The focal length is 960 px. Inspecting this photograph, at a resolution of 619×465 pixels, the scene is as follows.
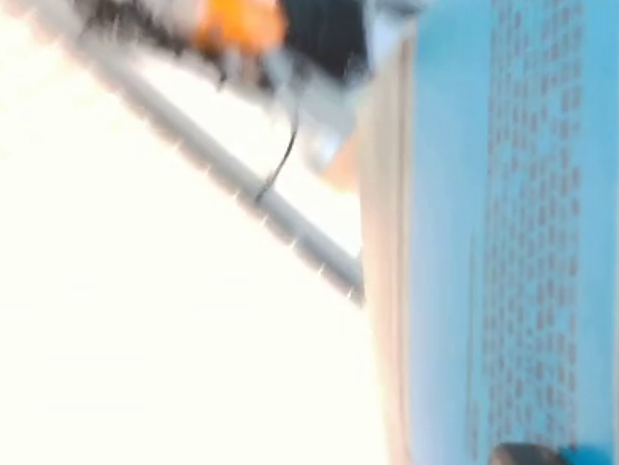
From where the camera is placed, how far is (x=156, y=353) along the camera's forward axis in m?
0.813

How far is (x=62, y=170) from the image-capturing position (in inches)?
36.05

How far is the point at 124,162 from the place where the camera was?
99.7 cm

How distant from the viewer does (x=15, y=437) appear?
2.150ft

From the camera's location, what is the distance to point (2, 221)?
808mm

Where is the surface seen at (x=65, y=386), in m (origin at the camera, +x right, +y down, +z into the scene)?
(-0.186, 0.118, 0.720)

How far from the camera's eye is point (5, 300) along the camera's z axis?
2.439 feet

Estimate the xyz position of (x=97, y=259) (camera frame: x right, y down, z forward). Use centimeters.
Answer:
(-19.0, 2.4, 85.3)

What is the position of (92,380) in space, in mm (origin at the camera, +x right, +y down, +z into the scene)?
(-170, 116, 743)

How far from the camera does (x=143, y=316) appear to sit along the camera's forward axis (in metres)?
0.838

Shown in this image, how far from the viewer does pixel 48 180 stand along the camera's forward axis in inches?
35.06

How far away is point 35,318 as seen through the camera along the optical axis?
75.1cm
